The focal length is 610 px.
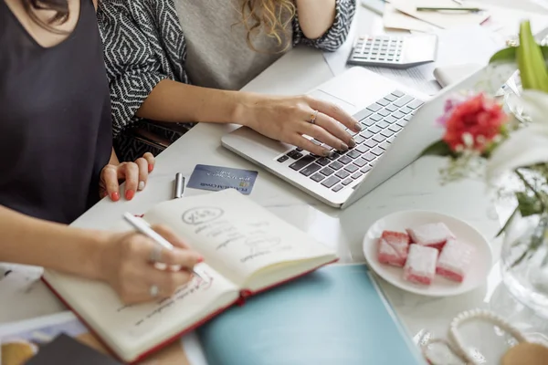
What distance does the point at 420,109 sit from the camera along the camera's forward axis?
71cm

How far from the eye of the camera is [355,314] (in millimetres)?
704

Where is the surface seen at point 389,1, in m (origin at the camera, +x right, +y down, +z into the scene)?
(0.28, -0.44, 1.46)

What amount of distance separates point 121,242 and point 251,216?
0.61 ft

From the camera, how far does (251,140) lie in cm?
101

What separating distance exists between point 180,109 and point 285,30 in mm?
316

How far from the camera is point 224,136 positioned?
1016mm

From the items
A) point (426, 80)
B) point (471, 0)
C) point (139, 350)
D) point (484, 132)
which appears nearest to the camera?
point (484, 132)

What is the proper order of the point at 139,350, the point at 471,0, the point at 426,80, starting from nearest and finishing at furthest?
1. the point at 139,350
2. the point at 426,80
3. the point at 471,0

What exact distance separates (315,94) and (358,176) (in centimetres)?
27

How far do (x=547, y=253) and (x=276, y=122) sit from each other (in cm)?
47

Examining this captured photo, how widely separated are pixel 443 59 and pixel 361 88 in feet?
0.74

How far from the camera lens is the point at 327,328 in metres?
0.68

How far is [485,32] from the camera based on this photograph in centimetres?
133

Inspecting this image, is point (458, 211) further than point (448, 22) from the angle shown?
No

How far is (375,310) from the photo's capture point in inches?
28.0

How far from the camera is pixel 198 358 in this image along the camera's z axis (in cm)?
67

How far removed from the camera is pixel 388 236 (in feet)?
2.58

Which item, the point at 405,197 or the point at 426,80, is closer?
the point at 405,197

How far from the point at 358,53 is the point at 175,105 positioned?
397 mm

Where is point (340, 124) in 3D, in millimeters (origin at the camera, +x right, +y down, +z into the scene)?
(109, -96, 1005)

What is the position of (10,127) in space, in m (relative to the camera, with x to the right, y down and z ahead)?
(-0.39, -0.08, 0.91)

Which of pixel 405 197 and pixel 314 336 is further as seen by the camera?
pixel 405 197
